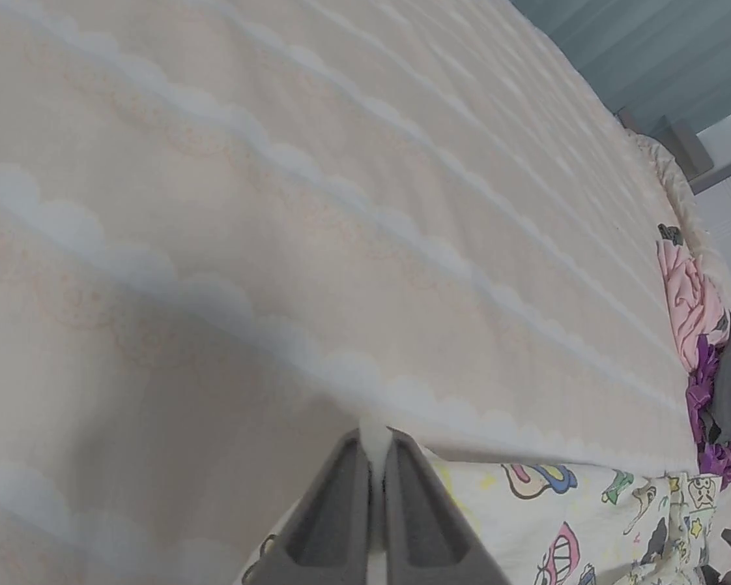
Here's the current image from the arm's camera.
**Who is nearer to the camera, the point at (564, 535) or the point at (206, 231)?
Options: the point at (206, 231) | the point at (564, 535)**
the point at (206, 231)

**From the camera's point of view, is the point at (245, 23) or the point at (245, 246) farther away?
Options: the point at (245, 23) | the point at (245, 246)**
the point at (245, 23)

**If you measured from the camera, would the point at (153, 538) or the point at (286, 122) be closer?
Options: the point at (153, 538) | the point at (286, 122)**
the point at (153, 538)

